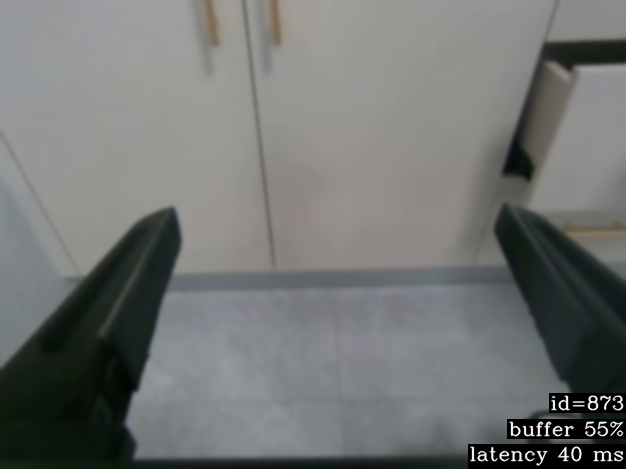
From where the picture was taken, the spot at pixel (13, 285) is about 70.7 cm away.
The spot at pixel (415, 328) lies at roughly 90.8 cm from the camera.
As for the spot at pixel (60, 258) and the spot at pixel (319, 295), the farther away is the spot at pixel (319, 295).
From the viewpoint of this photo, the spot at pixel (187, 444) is 73.3 cm away.
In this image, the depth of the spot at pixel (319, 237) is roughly 82.7 cm.
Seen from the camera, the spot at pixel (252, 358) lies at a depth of 86.2 cm.
